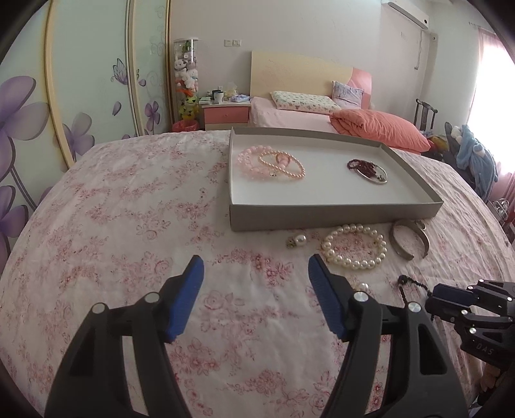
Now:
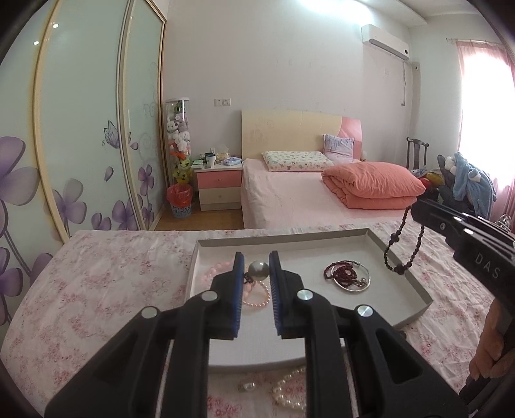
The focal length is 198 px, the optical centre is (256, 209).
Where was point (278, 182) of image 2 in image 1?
[286, 118]
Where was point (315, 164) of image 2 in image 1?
[323, 106]
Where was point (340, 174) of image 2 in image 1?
[349, 117]
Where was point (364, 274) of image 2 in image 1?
[382, 173]
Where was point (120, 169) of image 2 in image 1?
[128, 105]
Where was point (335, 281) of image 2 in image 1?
[359, 171]
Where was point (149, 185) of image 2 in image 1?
[155, 121]
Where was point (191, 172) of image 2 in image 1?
[197, 108]
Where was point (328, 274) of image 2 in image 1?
[352, 165]
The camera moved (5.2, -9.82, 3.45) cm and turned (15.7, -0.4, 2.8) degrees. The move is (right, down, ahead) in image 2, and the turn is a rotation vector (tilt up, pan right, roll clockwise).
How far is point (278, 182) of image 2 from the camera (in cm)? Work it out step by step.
Match in image 1: (286, 118)
Lens distortion: too large to triangulate
Estimated depth ≈ 154.9 cm
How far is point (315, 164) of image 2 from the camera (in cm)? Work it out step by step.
Match in image 1: (323, 106)
Lens distortion: too large to triangulate
Estimated depth ≈ 175.9 cm
